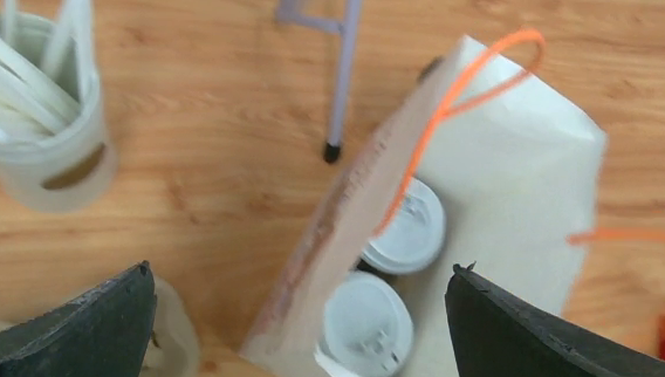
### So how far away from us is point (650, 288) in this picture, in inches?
25.9

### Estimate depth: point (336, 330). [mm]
385

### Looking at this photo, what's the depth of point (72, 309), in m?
0.102

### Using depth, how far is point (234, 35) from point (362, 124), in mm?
176

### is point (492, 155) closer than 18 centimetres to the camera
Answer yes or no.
no

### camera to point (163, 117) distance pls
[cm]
52.0

